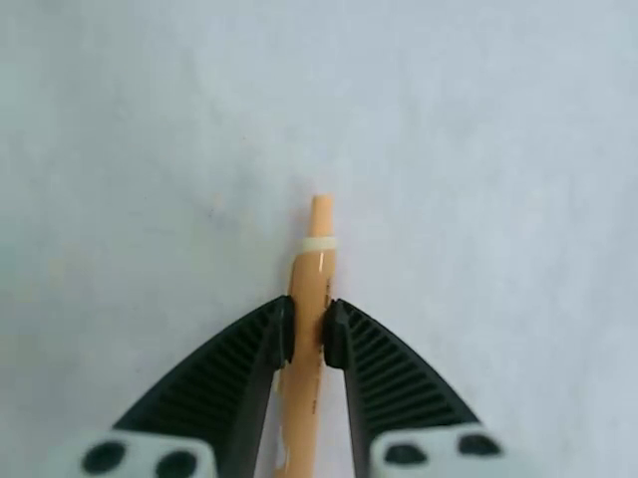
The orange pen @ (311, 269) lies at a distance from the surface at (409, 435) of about 6 centimeters.
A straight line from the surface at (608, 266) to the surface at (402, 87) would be 9 centimeters long.
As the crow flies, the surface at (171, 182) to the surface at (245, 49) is 5 centimeters.
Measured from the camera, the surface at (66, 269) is 14 centimeters away.
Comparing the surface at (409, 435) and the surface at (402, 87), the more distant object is the surface at (402, 87).
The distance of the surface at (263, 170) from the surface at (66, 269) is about 7 centimeters.
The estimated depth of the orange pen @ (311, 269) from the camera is 13 centimeters.
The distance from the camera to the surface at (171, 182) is 14 centimeters.
